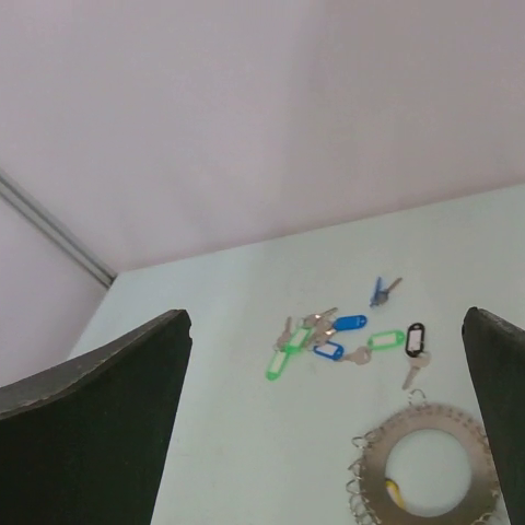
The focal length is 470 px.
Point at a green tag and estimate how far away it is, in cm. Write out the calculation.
Pixel: (387, 339)
Edge pixels: (367, 343), (405, 336)
Apparent size = √((405 − 367)² + (343 − 336)²) = 39 px
Actual size ≈ 4.8 cm
Depth = focal length × actual size / apparent size = 470 × 4.8 / 39 = 57.8 cm
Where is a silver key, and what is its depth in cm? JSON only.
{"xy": [419, 361], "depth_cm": 54.9}
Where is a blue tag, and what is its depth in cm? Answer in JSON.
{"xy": [346, 323], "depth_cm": 63.5}
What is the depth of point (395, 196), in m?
0.737
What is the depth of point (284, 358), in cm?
64.2
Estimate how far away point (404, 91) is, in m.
0.607
